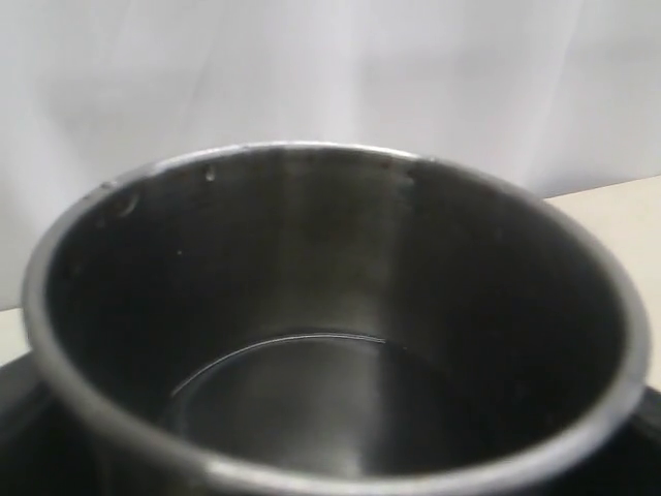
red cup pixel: Not in this picture.
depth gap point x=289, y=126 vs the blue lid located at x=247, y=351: Not visible.
